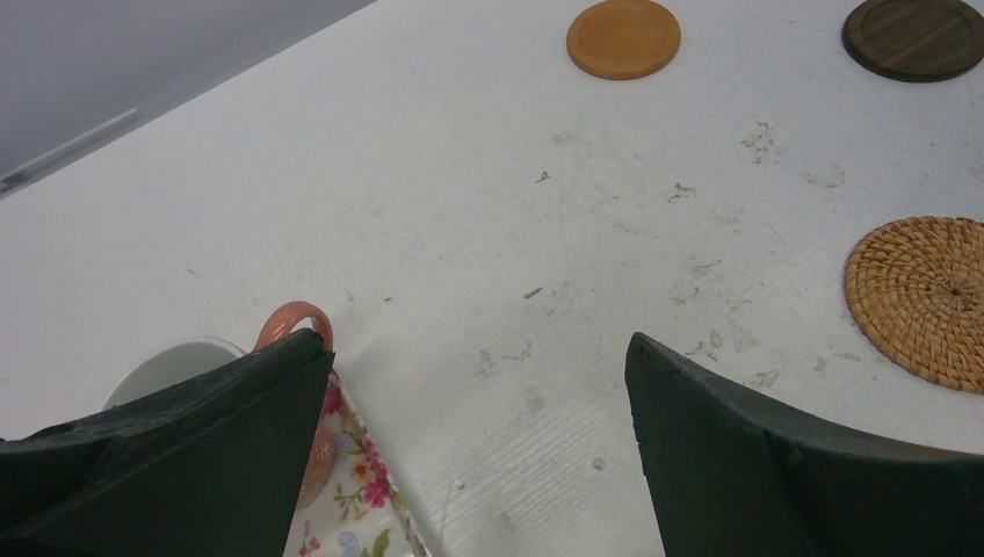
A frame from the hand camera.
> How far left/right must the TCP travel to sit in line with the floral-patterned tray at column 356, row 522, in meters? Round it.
0.07 meters to the left.
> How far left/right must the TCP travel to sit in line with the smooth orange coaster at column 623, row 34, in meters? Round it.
0.11 meters to the right.
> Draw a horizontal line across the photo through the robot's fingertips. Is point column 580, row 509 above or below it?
Below.
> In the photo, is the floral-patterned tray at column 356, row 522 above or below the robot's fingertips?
Below.
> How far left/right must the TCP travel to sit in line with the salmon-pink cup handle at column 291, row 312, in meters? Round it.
0.09 meters to the left.
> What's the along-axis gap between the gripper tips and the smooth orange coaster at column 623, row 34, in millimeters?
335 millimeters.
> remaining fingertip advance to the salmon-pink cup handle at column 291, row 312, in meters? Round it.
0.07 meters.
